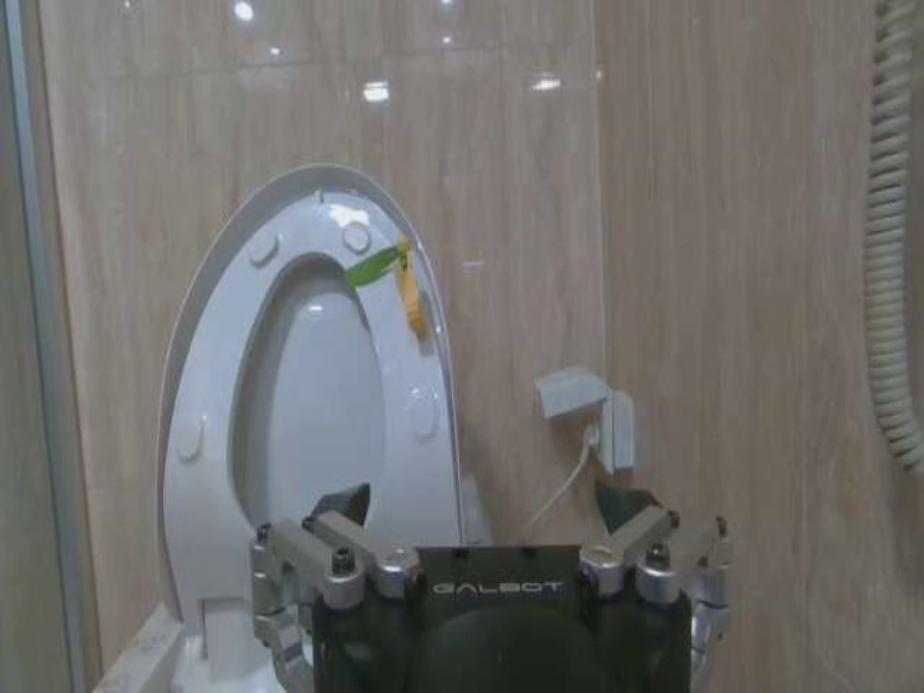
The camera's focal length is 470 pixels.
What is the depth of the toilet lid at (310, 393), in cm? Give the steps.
True span ~ 37.2 cm
Edges: (160, 403), (451, 384)
Span in the image = sqrt((451 - 160)**2 + (403 - 384)**2) = 292 px
Distance from the camera = focal length * true span / span in the image = 470 * 37.2 / 292 = 59.9 cm
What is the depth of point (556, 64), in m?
0.92
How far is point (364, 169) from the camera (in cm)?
91.6
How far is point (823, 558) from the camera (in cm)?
38.6
